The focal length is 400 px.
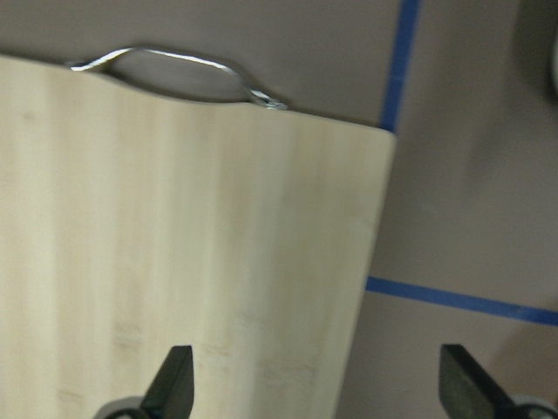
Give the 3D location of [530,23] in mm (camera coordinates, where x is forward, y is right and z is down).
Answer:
(225, 139, -105)

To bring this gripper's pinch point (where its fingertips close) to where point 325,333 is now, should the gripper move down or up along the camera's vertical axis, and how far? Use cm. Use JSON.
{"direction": "down", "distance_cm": 2.6}

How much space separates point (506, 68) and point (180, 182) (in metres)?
0.205

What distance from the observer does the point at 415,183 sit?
0.250 meters

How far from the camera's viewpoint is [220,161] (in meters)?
0.249

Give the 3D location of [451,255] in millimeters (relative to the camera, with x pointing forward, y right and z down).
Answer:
(260, 109, 28)

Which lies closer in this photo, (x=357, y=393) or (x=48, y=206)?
(x=48, y=206)

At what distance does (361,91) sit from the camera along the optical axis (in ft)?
0.795

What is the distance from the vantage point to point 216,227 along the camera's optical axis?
10.25 inches

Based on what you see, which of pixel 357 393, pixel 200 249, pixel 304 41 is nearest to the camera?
pixel 304 41

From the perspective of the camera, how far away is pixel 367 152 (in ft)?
0.793

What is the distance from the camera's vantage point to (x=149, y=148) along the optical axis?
0.251m

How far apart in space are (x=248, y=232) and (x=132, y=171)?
8.3 cm

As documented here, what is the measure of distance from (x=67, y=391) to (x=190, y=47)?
0.878 ft

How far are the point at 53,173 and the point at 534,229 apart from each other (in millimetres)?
309

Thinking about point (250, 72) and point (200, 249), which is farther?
point (200, 249)

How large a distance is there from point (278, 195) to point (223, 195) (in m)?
0.035

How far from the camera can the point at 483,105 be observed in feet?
0.784

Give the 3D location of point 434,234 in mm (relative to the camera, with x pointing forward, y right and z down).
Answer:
(257, 97, 15)

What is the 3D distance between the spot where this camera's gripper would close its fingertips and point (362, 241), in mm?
108

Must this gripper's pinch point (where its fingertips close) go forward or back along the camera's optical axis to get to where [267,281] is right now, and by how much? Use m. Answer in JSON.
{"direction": "forward", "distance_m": 0.107}

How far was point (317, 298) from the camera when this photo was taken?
0.878 ft

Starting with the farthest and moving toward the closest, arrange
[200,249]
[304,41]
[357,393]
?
[357,393], [200,249], [304,41]

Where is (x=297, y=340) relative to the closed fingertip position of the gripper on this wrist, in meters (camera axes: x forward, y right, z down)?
(0.118, -0.001, 0.032)

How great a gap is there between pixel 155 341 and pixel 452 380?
216 millimetres

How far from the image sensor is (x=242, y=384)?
29.3cm
